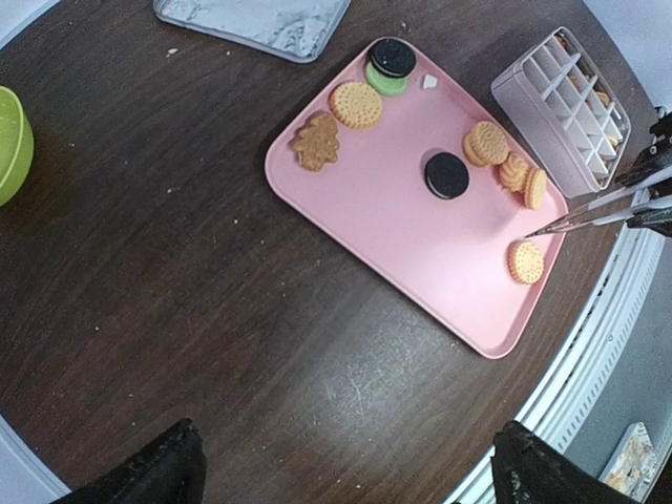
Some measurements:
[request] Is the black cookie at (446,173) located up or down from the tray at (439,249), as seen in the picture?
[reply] Up.
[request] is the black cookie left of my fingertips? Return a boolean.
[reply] False
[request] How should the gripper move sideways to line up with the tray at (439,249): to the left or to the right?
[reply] Right.
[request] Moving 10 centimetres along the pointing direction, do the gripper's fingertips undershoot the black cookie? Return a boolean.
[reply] True
